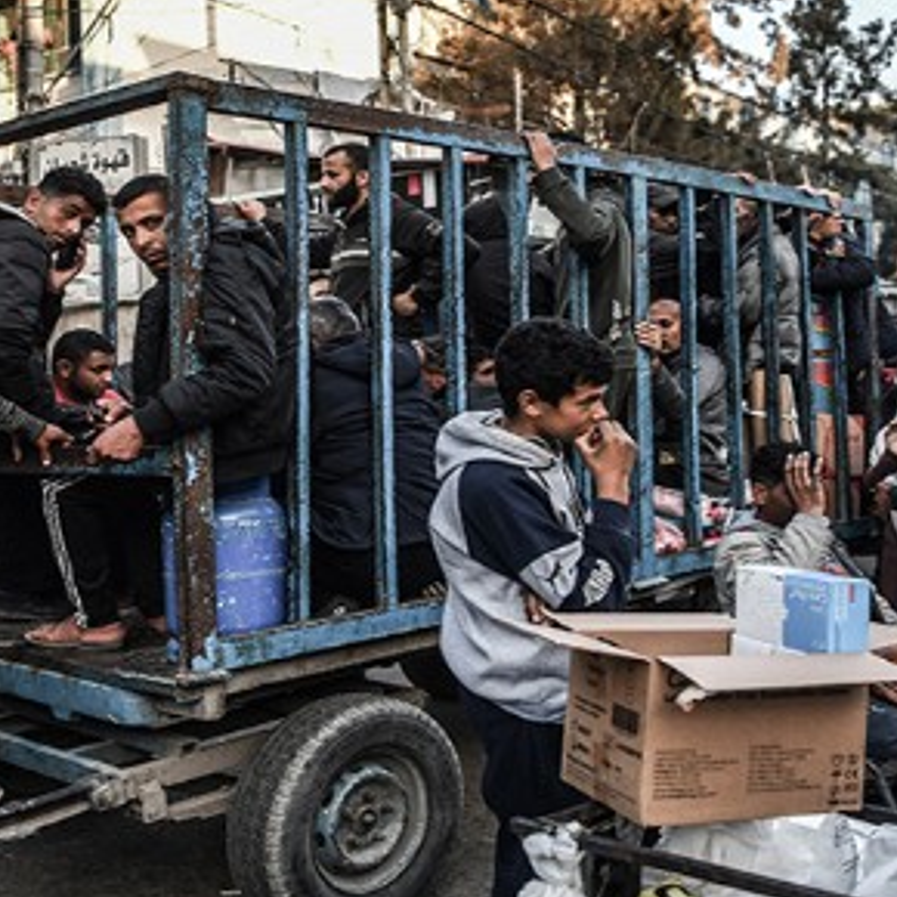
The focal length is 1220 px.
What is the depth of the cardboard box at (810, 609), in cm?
239.6
